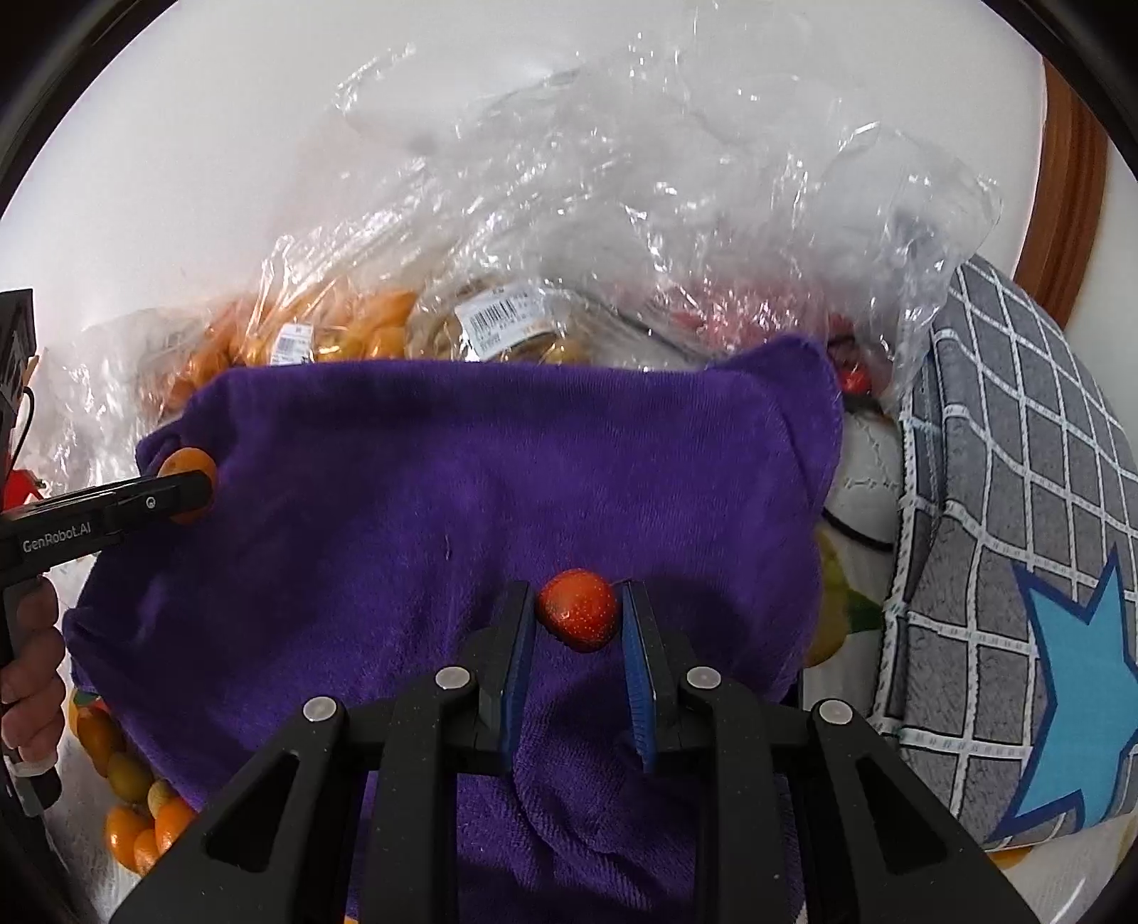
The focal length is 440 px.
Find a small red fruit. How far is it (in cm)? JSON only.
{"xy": [578, 610], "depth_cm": 10.5}
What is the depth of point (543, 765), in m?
0.11
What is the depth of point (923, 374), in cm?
14.6
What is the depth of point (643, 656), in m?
0.08
